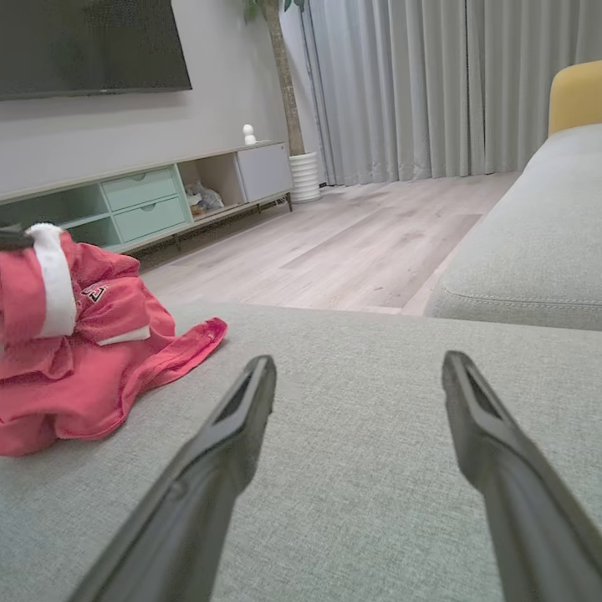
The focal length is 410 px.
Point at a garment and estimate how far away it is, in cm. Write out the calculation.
Location: (67, 359)
Edge pixels: (0, 252), (127, 414)
Span in the image = √((127 − 0)² + (414 − 252)²) = 206 px
True span ≈ 13.9 cm
Distance = focal length × true span / span in the image = 410 × 13.9 / 206 = 27.7 cm
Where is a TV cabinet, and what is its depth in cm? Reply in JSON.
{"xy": [135, 206], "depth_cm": 203.6}
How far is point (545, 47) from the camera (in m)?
2.839
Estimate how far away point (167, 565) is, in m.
0.061
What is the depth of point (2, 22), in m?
1.670
